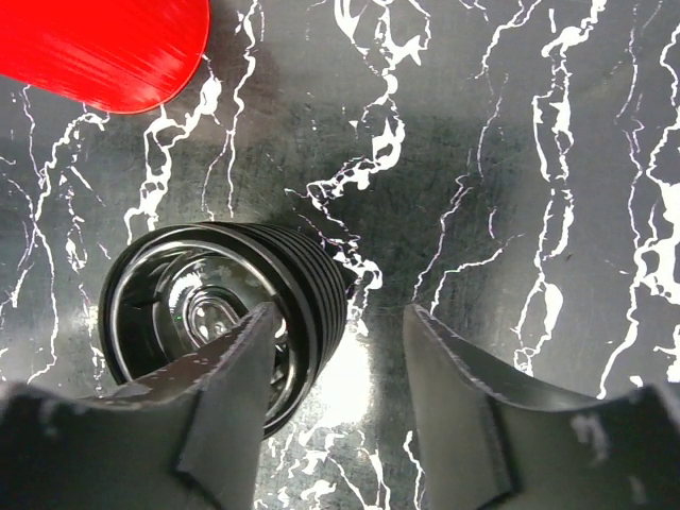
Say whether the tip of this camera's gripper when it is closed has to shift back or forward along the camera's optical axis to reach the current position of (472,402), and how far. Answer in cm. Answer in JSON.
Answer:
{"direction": "back", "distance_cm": 7.8}

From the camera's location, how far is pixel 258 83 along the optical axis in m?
0.234

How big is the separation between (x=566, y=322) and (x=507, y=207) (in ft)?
0.236

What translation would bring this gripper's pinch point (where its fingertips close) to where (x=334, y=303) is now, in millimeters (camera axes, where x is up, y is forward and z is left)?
(-1, 42, 3)

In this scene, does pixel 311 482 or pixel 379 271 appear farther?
pixel 311 482

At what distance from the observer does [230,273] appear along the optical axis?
0.555 feet

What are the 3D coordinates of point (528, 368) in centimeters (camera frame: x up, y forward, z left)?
(-6.2, 23.4, -10.4)

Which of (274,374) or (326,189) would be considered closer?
(274,374)

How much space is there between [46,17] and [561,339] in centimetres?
27.7

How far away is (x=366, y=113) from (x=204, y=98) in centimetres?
9.4

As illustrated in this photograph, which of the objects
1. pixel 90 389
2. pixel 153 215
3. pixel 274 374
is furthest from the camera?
pixel 90 389

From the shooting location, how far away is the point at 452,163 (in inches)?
8.91

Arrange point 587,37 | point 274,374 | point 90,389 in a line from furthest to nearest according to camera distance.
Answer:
point 90,389
point 587,37
point 274,374

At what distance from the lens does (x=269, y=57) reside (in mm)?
232

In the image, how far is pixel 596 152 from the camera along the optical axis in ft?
0.709

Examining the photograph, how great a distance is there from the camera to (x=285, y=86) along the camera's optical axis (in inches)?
9.16

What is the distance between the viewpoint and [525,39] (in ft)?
0.702

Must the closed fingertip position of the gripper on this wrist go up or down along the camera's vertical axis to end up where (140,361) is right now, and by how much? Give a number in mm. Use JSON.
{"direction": "down", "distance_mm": 23}

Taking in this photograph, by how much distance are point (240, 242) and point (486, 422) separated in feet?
0.348

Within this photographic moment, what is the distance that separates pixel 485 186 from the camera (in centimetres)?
22.6

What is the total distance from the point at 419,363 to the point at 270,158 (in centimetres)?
16.2

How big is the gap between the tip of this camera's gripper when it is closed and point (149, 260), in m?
0.076

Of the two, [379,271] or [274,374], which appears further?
[379,271]

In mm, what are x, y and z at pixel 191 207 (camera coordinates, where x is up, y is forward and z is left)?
(31, 249, 91)

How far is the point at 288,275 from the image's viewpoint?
0.147 m

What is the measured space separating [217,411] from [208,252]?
0.099 m

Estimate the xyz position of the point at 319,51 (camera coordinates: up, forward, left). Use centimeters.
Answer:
(11.5, 22.8, 1.4)
